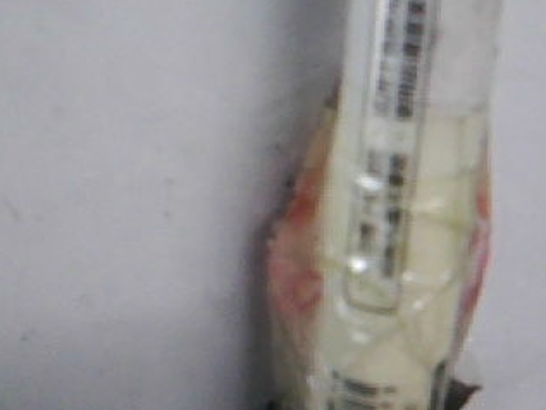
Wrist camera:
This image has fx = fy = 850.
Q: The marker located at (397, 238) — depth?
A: 82 mm
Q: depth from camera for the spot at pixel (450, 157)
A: 80 mm
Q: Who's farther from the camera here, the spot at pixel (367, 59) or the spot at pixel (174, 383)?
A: The spot at pixel (174, 383)
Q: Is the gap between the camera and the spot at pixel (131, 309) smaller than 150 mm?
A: Yes
